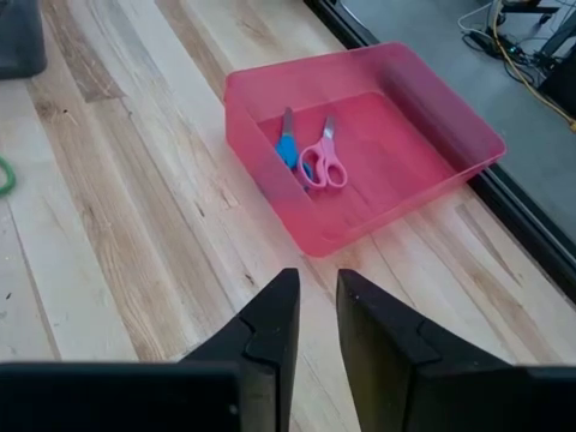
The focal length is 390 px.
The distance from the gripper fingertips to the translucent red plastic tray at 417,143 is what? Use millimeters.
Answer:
419
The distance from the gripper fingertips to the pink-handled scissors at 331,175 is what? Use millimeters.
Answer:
313
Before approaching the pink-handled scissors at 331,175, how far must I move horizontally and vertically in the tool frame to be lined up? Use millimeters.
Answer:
right by 41 / down by 48
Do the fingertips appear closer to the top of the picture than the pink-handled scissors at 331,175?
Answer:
no
